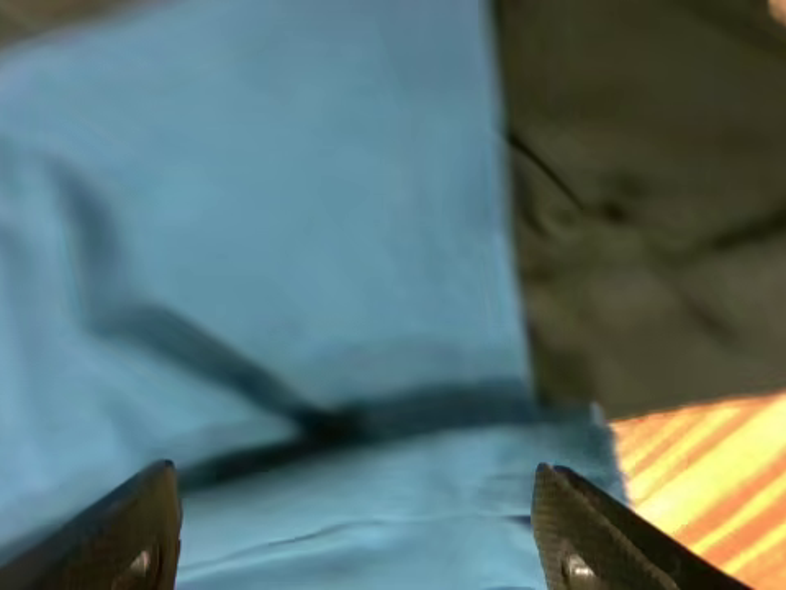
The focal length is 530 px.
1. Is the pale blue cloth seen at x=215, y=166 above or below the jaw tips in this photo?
Above
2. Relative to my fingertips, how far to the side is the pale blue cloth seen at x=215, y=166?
Left by 6.1 centimeters
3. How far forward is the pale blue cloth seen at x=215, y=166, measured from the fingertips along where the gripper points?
~13.9 centimeters
